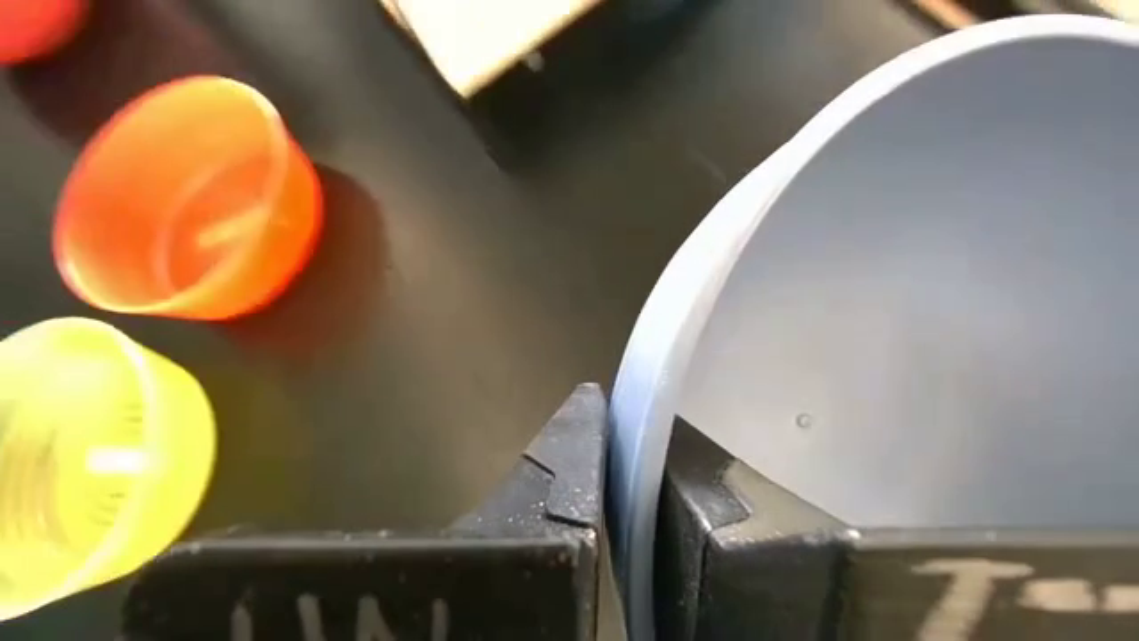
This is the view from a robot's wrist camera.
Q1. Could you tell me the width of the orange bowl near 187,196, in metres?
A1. 0.12 metres

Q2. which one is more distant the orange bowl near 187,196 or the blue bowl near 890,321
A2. the orange bowl

